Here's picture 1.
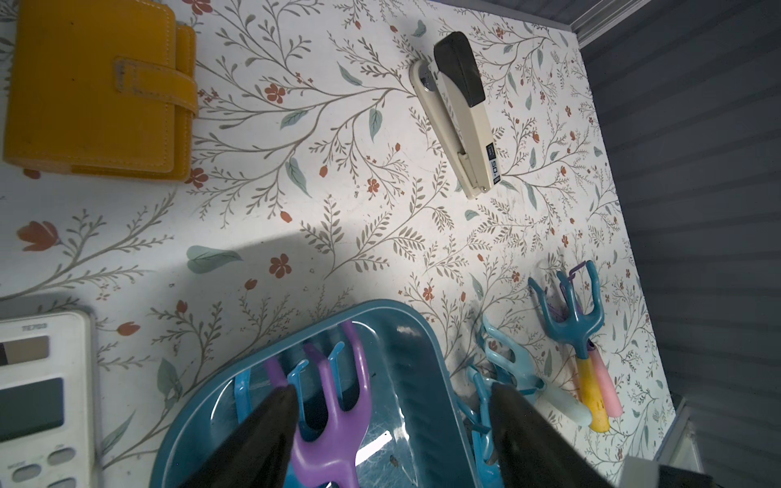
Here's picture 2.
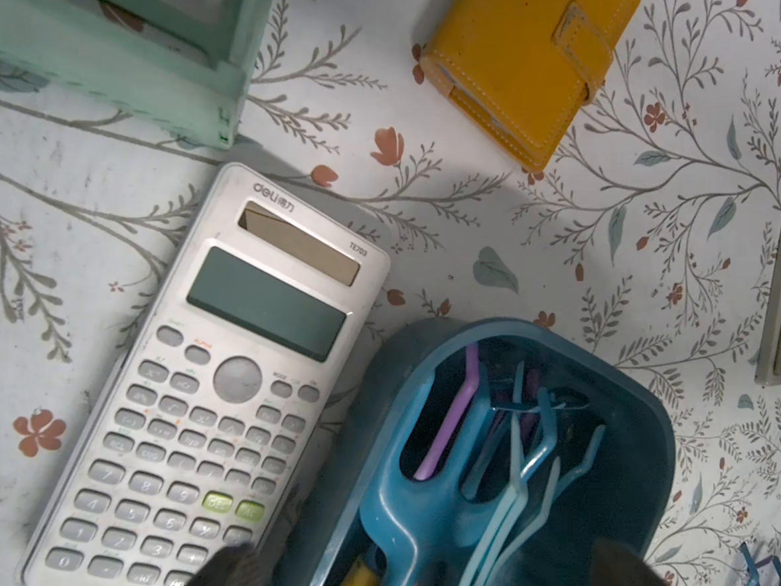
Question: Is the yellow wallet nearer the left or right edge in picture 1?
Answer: left

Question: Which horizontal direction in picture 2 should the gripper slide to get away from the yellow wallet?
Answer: left

